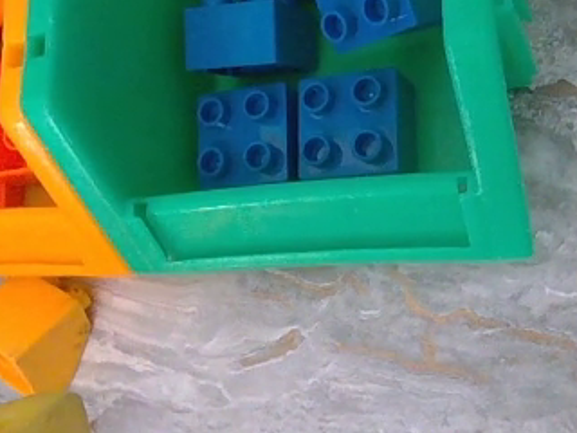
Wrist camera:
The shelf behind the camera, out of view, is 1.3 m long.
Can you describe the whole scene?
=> A green plastic bin holding blue toy bricks sits on a grey, marble-patterned surface with brownish veins. An orange bin with something red in it stands beside it on the left. Orange and yellow block-like pieces are at the lower left.
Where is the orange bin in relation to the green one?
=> The orange bin is right next to the green bin, on its left.
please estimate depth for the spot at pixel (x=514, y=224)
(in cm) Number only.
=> 16.4
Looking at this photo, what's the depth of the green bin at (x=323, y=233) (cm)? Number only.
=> 18.8
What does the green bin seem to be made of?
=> The green bin seems to be made of plastic.
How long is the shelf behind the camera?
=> The shelf behind the camera is 1.3 m long.
